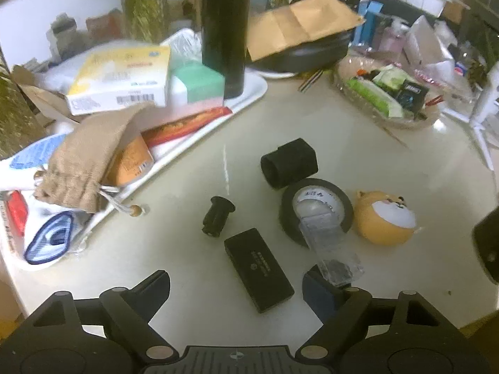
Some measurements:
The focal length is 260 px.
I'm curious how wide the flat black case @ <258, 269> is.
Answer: 3.3 cm
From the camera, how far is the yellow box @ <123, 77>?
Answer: 23.2 cm
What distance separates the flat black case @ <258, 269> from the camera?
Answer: 20.7 cm
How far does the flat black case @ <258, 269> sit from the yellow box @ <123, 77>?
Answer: 23.8 cm
